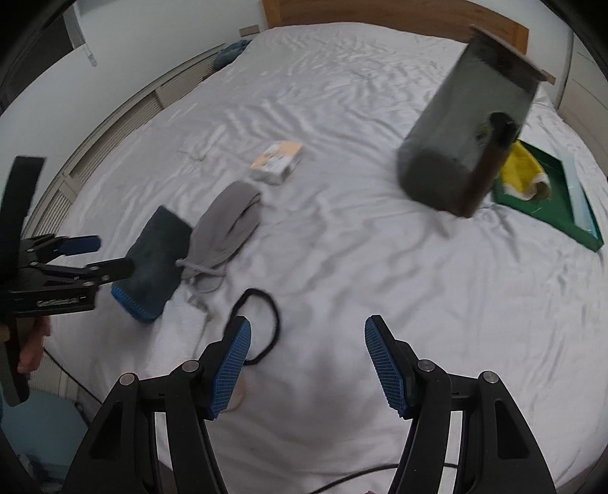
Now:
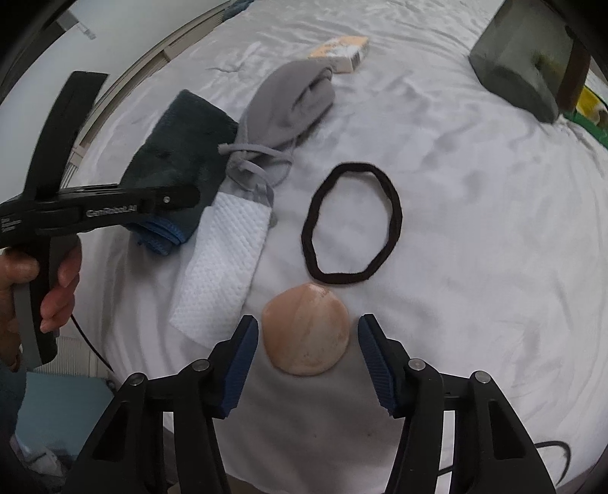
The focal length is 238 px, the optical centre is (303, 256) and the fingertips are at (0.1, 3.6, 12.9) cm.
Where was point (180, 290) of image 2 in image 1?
[151, 351]
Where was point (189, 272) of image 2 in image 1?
[157, 341]
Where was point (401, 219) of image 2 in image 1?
[280, 329]
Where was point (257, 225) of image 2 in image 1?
[197, 323]
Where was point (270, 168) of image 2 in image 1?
[210, 279]
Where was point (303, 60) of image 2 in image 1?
[242, 180]
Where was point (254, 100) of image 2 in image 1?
[201, 225]
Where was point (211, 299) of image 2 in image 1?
[170, 360]
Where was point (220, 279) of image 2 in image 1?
[176, 350]
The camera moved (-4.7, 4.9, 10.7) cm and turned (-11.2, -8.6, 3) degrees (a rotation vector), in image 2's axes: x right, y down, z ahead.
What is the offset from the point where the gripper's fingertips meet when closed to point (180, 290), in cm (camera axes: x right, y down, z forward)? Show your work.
Match in image 1: (151, 351)
Lens distortion: too large to triangulate
Depth ≈ 16.7 cm
Right of the camera ≈ -9.6 cm
Down from the camera ≈ 2.6 cm
Offset = (right, down, depth) - fingertips = (-9.6, 2.6, 16.7) - (0.1, 3.6, 12.9) = (-9.7, -1.0, 3.8) cm
Is that point where the fingertips would close? no
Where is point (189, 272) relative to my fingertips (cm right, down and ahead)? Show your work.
Match in image 1: (157, 341)
Lens distortion: too large to triangulate
Depth ≈ 15.8 cm
Right of the camera ≈ -8.3 cm
Down from the camera ≈ 1.1 cm
Offset = (right, down, depth) - fingertips = (-8.3, 1.1, 15.8) - (0.1, 3.6, 12.9) = (-8.4, -2.5, 2.9) cm
Is that point where the fingertips would close? no
